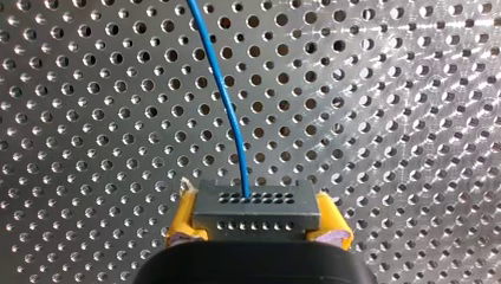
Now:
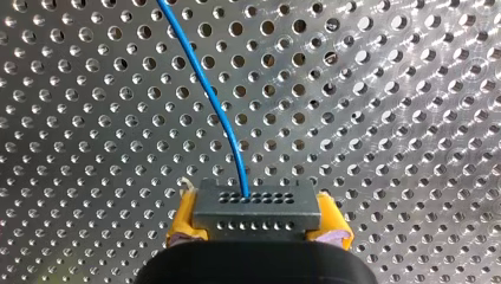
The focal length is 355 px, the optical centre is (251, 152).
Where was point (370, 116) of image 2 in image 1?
[376, 127]
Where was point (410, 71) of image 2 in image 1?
[408, 85]
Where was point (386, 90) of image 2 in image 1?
[389, 102]
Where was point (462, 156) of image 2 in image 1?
[459, 161]
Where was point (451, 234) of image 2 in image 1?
[456, 237]
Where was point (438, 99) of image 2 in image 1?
[434, 109]
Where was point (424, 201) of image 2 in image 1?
[429, 206]
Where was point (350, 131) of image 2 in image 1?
[358, 141]
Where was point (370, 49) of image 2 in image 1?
[372, 66]
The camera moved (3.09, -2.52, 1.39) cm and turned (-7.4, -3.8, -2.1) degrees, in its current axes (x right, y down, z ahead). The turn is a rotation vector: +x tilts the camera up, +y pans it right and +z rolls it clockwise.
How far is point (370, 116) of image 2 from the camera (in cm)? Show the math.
Match in image 1: (376, 127)
Lens distortion: small
With the camera's turn undone = (376, 127) rotated by (7.4, 3.8, 2.1) degrees = (407, 84)
Disparity in x = 407 - 370 = 37 px
Pixels from centre = 407 - 251 = 156 px
Depth = (focal length · move right - pixels from centre · move ahead) / disparity = (355 · 3.09 - 156 · 1.39) / 37 = (1096.95 - 216.84) / 37 = 880.11 / 37 = 23.8 cm
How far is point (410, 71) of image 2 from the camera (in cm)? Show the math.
Match in image 1: (408, 85)
Lens distortion: small
With the camera's turn undone = (408, 85) rotated by (7.4, 3.8, 2.1) degrees = (446, 40)
Disparity in x = 446 - 410 = 36 px
Pixels from centre = 446 - 251 = 195 px
Depth = (focal length · move right - pixels from centre · move ahead) / disparity = (355 · 3.09 - 195 · 1.39) / 36 = (1096.95 - 271.05) / 36 = 825.9 / 36 = 22.9 cm
